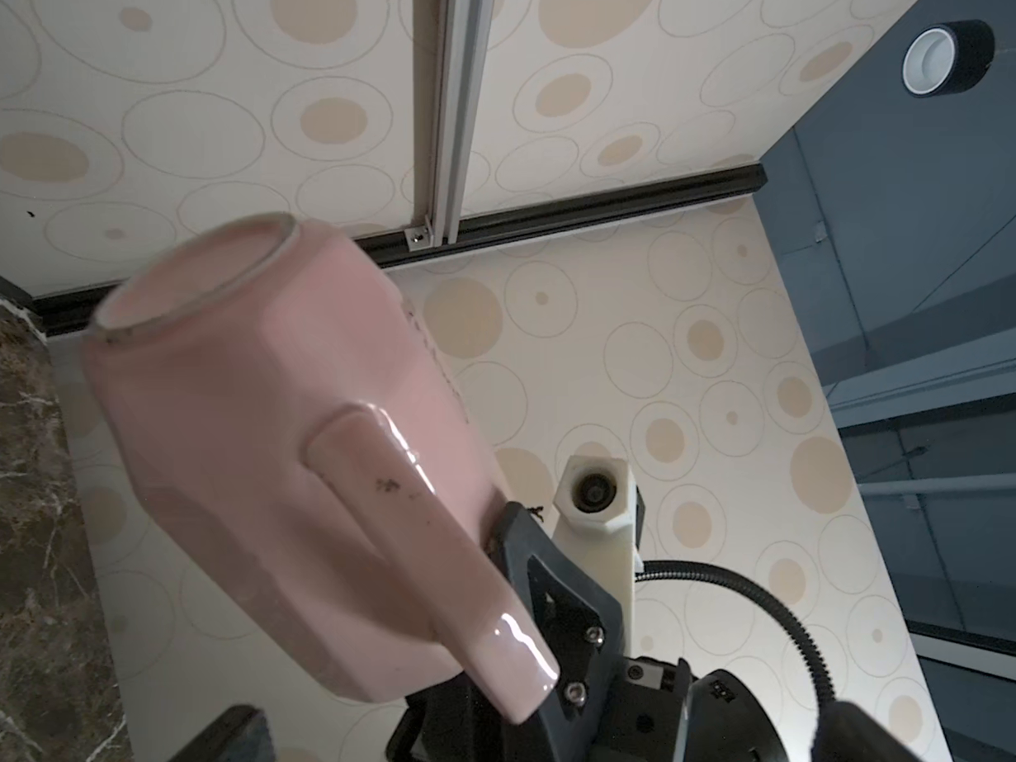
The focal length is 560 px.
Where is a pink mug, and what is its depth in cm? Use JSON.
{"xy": [309, 461], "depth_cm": 11.3}
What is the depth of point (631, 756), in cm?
17.4
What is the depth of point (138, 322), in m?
0.111
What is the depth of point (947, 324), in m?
2.408
